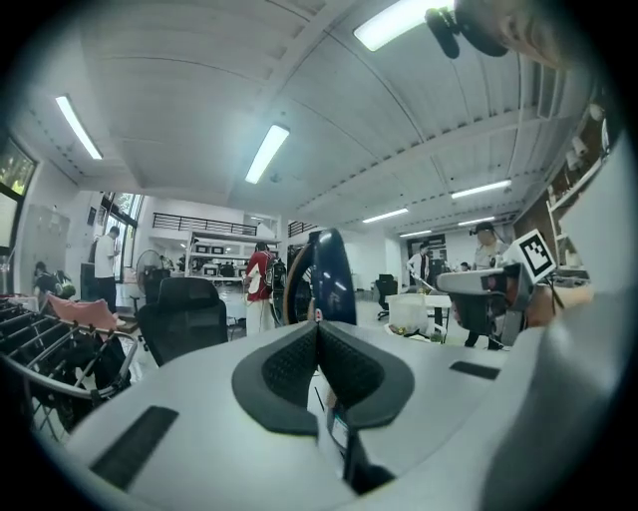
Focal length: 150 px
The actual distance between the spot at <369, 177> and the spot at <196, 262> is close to 12 ft.
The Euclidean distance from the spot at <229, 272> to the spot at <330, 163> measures 9 ft.
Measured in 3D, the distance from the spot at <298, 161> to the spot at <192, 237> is 8 ft.
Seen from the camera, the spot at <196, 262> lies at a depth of 8 ft.
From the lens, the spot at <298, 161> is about 7 ft away.
